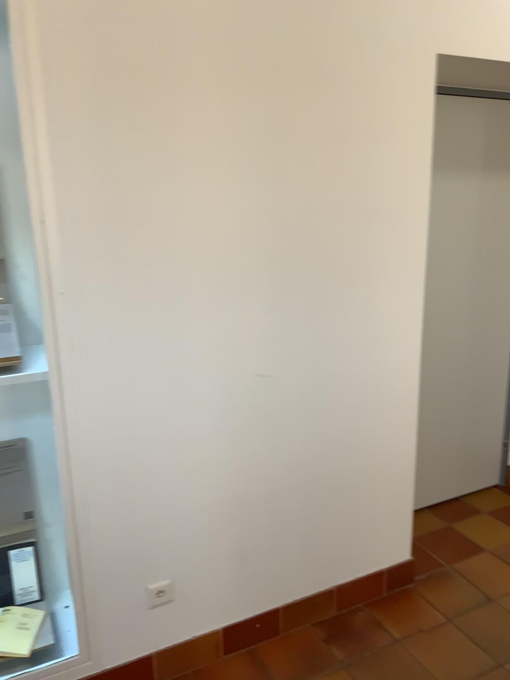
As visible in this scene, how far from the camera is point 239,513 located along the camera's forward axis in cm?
201

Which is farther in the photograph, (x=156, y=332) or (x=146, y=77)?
(x=156, y=332)

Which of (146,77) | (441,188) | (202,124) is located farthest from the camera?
(441,188)

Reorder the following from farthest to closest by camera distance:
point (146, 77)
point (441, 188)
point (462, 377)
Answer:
point (462, 377)
point (441, 188)
point (146, 77)

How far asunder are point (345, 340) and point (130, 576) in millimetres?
1095

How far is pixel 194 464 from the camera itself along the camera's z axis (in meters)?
1.88

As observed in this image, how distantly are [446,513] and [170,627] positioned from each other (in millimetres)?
1659

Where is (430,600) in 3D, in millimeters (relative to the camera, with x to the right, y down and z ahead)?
(724, 1099, 2314)

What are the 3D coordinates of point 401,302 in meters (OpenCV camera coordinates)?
(0.56, -0.11, 2.16)

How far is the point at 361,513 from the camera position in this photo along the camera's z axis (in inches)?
89.7

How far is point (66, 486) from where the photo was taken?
170 cm

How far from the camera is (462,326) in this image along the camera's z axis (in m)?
2.90

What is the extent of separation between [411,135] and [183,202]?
0.90m

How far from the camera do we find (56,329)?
1588 millimetres

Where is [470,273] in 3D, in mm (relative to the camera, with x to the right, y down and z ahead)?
(1086, -296, 2832)

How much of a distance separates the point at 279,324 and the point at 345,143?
650 millimetres

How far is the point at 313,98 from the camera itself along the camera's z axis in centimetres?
182

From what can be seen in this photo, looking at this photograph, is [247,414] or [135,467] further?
[247,414]

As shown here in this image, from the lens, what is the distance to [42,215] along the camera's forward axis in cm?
151

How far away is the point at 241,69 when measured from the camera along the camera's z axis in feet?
5.54

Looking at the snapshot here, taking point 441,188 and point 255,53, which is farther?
point 441,188

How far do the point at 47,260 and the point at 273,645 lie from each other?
160cm

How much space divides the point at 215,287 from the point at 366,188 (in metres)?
0.66
